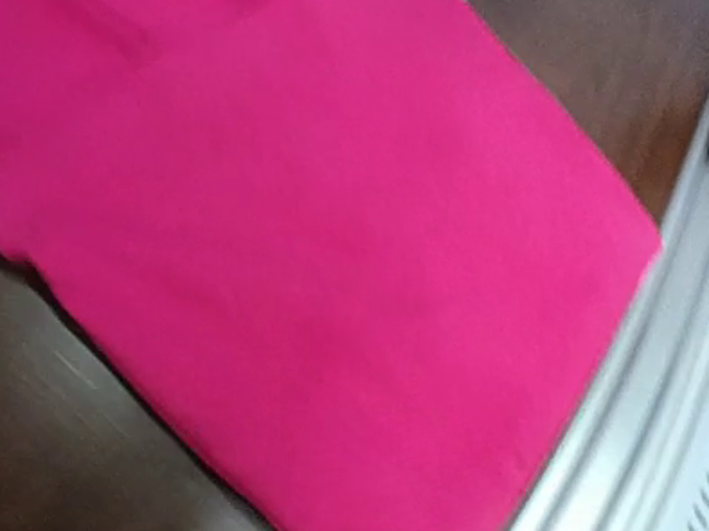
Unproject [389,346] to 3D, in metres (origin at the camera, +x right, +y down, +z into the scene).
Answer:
(0.013, 0.029, 0.214)

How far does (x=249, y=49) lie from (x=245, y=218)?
0.244 ft

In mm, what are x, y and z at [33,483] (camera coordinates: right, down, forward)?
(-99, 67, 161)

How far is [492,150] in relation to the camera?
0.860ft

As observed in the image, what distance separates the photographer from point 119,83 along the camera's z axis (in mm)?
204

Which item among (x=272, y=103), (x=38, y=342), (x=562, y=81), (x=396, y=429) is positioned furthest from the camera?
(x=562, y=81)

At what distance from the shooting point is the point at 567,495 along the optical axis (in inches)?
9.53

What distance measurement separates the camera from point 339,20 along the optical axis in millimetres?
250

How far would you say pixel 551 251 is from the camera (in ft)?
0.851

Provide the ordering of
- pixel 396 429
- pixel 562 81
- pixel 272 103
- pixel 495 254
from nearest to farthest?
pixel 396 429 → pixel 272 103 → pixel 495 254 → pixel 562 81

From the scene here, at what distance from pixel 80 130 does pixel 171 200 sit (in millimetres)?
43

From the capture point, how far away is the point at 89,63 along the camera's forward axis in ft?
0.660

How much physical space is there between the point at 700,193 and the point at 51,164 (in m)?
0.380

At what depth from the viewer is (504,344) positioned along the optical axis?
0.774ft

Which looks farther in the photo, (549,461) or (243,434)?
(549,461)

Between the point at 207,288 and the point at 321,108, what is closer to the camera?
the point at 207,288

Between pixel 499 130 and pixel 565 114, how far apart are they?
50mm

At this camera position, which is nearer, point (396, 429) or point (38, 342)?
point (38, 342)

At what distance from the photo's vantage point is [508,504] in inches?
8.18

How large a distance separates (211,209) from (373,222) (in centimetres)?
6.1

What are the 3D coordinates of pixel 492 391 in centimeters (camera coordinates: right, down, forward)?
(5.3, 4.8, 22.6)

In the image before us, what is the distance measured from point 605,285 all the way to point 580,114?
114 mm

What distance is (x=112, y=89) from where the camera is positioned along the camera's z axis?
20.2cm
